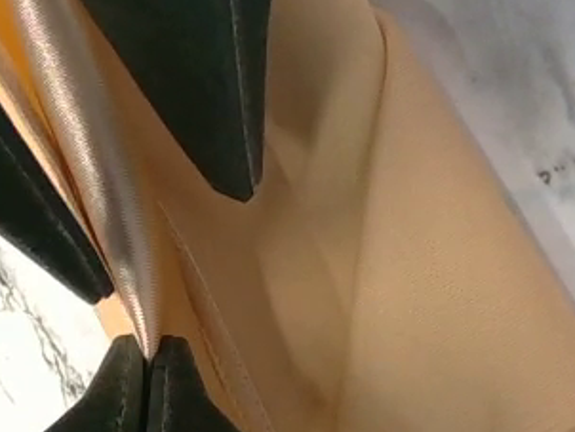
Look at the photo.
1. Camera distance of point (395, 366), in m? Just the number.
0.14
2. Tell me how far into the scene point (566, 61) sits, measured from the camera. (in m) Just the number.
0.13
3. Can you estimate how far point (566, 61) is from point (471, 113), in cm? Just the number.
2
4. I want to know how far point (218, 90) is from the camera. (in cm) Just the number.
10
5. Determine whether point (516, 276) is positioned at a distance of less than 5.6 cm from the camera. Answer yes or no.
no
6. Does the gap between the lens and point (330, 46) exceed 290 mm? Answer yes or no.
no
